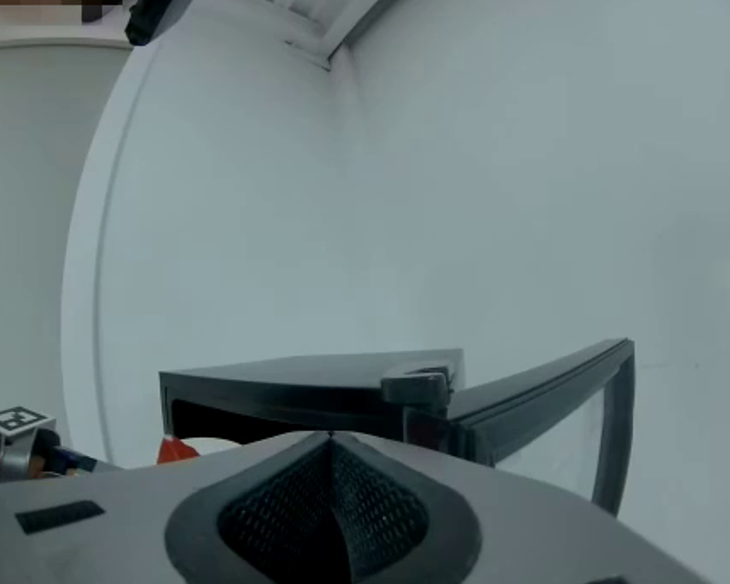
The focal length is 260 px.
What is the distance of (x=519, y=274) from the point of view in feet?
2.29

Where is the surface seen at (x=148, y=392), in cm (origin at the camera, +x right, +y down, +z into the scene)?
(-56.8, 26.1, 50.9)

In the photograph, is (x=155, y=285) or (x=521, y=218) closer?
(x=155, y=285)

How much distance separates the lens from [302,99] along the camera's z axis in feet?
3.50

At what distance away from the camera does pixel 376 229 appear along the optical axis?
102.9cm

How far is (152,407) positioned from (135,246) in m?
0.46

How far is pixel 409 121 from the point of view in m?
0.97

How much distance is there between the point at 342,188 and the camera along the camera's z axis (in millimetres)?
1107

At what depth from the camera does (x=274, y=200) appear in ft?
2.88

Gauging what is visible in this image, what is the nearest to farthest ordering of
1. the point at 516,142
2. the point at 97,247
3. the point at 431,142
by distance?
the point at 97,247, the point at 516,142, the point at 431,142

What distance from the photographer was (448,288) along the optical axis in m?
0.84

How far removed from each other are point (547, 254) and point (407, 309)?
47.4 centimetres

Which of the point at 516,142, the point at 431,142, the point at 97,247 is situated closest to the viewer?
the point at 97,247

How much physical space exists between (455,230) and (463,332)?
0.33 m

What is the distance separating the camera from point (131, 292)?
0.53 metres

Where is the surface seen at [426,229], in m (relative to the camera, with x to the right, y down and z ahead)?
(0.217, -0.222, 0.901)

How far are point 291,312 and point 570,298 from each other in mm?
826

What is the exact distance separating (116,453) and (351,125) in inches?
61.10

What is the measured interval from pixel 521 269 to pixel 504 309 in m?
0.12

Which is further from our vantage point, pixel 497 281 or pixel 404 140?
pixel 404 140

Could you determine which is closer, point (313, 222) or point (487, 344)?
point (487, 344)

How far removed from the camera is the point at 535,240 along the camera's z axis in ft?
2.21

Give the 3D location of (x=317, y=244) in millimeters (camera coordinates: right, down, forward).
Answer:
(-178, -183, 959)
